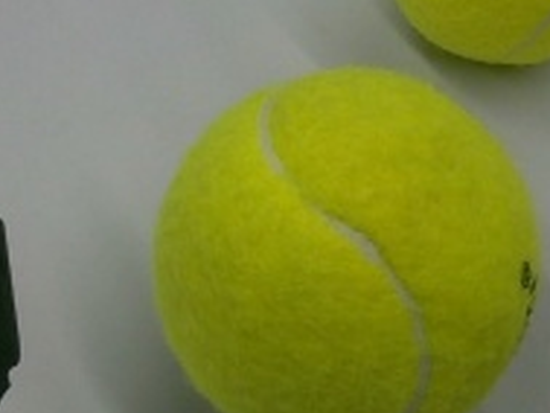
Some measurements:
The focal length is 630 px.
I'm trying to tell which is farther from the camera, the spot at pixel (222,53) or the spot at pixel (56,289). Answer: The spot at pixel (222,53)
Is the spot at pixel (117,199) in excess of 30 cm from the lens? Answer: Nope
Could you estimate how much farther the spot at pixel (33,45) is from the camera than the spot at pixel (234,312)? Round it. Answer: 9 cm
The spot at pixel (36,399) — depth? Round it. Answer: 13 cm
